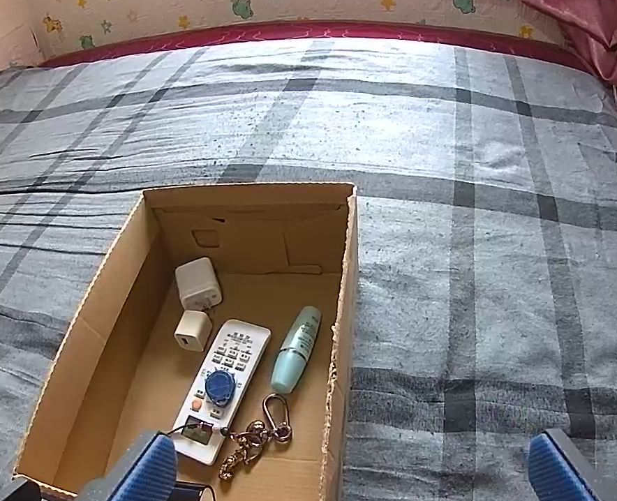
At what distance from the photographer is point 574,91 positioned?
0.736 m

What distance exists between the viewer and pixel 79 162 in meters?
0.726

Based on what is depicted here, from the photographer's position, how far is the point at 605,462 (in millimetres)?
271

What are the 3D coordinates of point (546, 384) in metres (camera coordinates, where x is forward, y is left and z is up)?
(0.336, -0.217, -0.118)

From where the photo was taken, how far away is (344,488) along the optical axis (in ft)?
0.985

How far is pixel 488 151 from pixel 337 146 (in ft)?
0.761

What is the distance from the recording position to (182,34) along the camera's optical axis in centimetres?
133.6

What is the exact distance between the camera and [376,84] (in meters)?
0.780

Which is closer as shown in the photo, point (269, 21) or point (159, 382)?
point (159, 382)

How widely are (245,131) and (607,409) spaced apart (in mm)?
644

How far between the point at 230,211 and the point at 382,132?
341 millimetres

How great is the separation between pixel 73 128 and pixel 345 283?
0.816m

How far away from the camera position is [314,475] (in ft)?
1.015

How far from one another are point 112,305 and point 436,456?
0.306m

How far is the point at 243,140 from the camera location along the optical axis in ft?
2.224

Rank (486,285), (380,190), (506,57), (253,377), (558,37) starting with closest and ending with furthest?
(253,377)
(486,285)
(380,190)
(506,57)
(558,37)

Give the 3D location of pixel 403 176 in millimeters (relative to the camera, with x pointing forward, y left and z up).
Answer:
(574, -127, 102)

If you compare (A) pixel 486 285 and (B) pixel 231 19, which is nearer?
(A) pixel 486 285

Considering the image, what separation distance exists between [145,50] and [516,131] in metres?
1.188

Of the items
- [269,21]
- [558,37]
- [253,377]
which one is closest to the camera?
[253,377]

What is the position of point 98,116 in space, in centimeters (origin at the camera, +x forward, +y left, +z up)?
(84.1, 46.4, 30.5)

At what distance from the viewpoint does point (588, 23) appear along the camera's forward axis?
927 mm

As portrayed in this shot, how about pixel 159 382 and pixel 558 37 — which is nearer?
pixel 159 382
